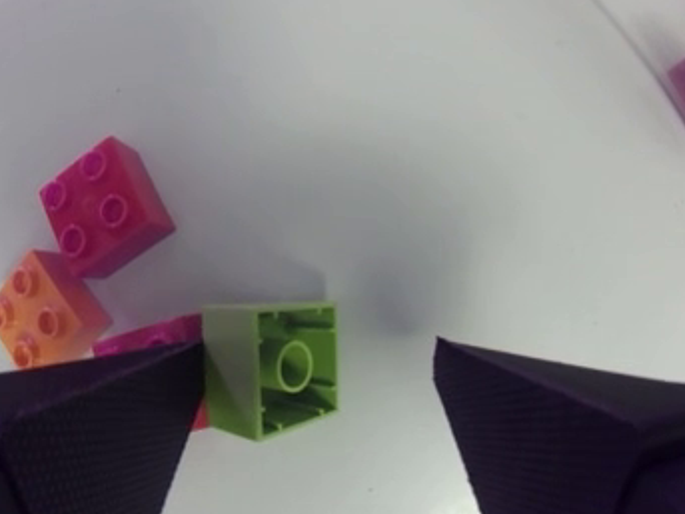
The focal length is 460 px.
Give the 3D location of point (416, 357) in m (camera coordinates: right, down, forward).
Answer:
(0.022, 0.030, 0.133)

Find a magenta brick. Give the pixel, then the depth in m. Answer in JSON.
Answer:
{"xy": [106, 203], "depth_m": 0.116}

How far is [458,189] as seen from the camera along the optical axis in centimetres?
13.5

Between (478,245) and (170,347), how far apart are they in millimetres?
92

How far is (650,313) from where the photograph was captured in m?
0.132

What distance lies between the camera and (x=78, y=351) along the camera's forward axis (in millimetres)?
127

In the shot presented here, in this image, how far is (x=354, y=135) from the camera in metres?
0.137

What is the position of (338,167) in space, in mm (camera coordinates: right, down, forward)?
(-1, -27, 136)

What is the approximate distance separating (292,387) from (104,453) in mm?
49

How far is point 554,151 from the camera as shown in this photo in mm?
135

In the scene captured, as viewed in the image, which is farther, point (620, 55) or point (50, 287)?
point (620, 55)

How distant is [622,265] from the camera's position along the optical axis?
0.436 ft

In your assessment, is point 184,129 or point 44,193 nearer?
point 44,193

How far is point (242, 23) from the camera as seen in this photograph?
5.51 inches

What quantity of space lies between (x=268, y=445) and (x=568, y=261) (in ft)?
0.363

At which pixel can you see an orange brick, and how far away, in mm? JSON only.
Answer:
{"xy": [46, 307], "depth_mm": 115}

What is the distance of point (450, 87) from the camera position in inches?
5.40

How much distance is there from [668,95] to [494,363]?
13.9cm

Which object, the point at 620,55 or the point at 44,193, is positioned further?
the point at 620,55
